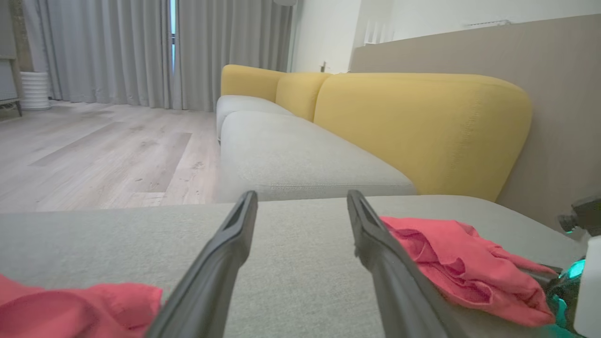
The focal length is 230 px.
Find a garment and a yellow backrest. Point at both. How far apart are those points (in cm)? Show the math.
Garment: pixel (472, 271), depth ≈ 19.5 cm
Yellow backrest: pixel (441, 123), depth ≈ 69.7 cm
Gap across the image ≈ 37.9 cm
Depth gap = 69.7 - 19.5 = 50.2 cm
Total distance = √(gap across the image² + depth gap²) = √(37.9² + 50.2²) = 62.9 cm
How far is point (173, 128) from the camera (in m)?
2.140
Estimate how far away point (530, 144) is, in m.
0.726
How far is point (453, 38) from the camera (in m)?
0.981
